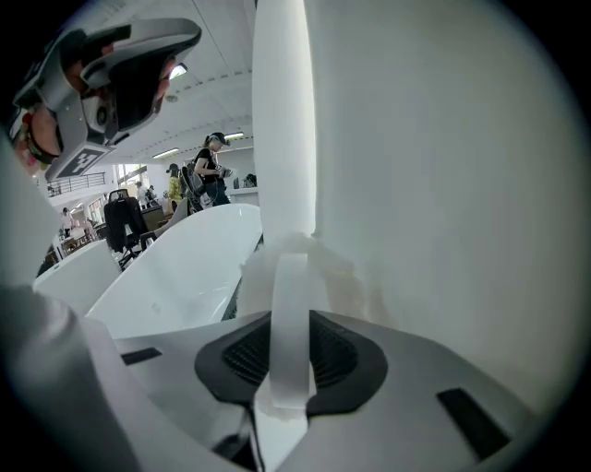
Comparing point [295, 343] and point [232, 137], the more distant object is point [232, 137].
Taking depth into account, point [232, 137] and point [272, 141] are 439.4 cm apart.
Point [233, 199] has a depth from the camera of 125.6 cm.
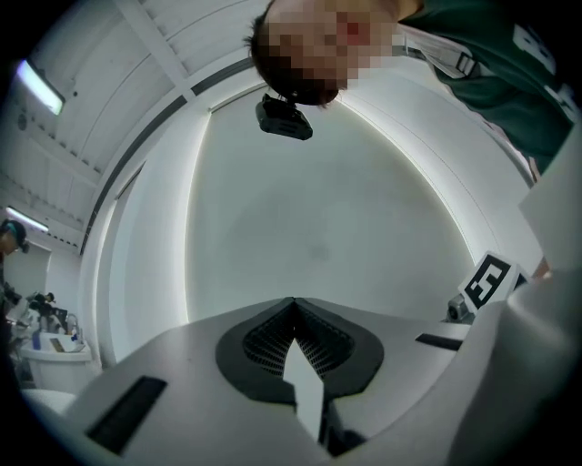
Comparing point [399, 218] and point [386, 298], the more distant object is point [399, 218].
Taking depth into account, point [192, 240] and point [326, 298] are 42.4 cm apart.
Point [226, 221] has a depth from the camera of 37.4 cm.
